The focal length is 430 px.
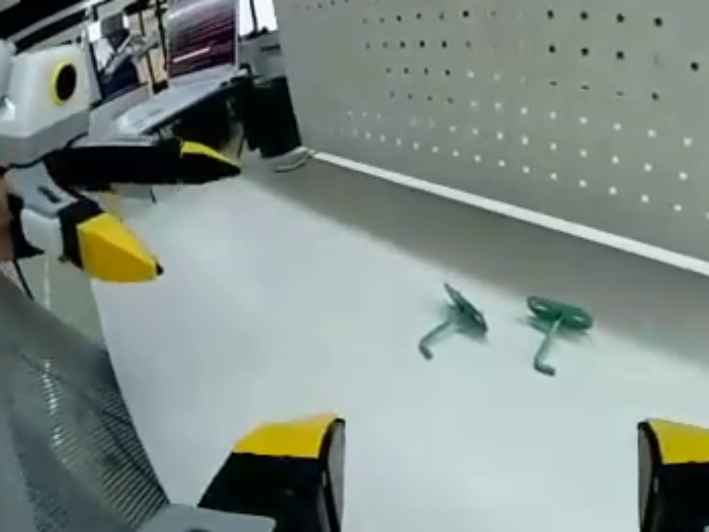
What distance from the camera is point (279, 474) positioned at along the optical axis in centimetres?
8.3

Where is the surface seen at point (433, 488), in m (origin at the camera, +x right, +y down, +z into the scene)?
(0.032, 0.112, 0.193)

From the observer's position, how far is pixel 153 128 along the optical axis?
649mm

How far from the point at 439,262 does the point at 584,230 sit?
0.401 feet

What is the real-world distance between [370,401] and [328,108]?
15.04 inches

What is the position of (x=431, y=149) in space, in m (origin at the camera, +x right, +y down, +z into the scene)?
(0.073, -0.114, 0.403)

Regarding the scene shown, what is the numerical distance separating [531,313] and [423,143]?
0.708 ft

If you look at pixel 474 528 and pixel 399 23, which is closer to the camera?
pixel 474 528

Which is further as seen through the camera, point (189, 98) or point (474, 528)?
point (189, 98)

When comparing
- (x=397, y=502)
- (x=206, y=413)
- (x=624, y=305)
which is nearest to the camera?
(x=397, y=502)

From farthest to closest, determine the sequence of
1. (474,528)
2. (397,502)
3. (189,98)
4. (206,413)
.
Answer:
(189,98)
(206,413)
(397,502)
(474,528)

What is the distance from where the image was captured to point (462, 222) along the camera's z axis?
1.236 feet

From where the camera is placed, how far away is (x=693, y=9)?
155mm

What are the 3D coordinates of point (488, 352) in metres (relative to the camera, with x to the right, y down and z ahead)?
(0.080, 0.054, 0.253)

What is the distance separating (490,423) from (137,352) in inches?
11.64

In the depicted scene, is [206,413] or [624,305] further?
[206,413]

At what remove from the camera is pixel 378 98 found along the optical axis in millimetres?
426

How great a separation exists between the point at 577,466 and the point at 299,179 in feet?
1.517

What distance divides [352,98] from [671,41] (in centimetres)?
34.5

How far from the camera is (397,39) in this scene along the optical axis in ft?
1.185

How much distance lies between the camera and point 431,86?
0.359m

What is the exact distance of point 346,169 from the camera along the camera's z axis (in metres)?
0.537

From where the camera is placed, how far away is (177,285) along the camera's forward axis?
0.413 metres
